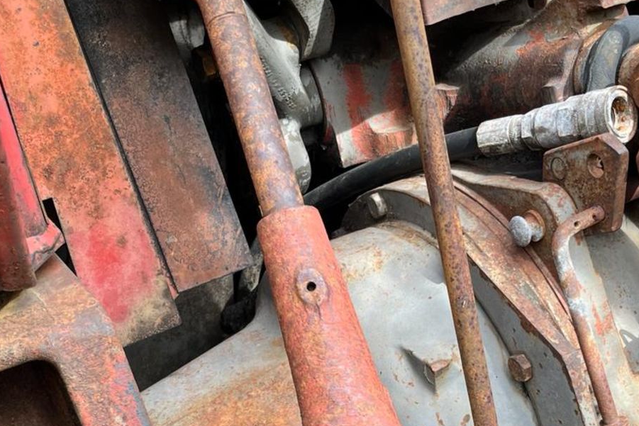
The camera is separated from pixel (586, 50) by 110.9 cm.
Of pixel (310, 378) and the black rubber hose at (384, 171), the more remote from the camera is the black rubber hose at (384, 171).
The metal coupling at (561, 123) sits 106.6 cm from the camera.
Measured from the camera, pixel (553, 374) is 106.9 cm away.
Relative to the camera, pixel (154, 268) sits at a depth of 106.3 cm.
